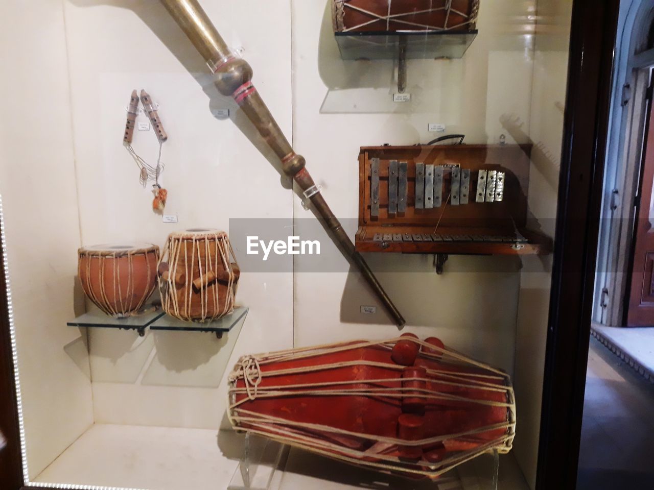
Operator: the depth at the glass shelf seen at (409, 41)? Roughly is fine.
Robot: 1.4 metres, roughly.
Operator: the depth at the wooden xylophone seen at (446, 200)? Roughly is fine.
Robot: 1.5 metres, roughly.
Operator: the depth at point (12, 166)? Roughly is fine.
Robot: 1.4 metres, roughly.
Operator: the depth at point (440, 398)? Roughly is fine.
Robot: 1.4 metres, roughly.
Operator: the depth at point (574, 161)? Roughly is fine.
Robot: 1.2 metres, roughly.
